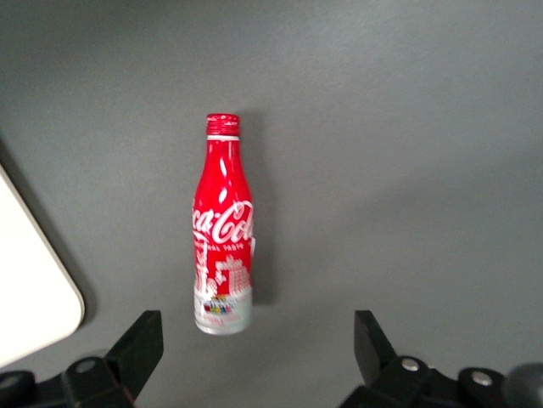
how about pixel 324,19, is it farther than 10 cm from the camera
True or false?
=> True
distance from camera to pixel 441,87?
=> 27.8 cm
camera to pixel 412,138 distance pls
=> 28.6 cm
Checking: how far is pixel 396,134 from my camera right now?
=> 28.7 cm
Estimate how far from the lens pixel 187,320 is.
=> 32.9 cm
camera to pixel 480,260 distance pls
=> 30.1 cm
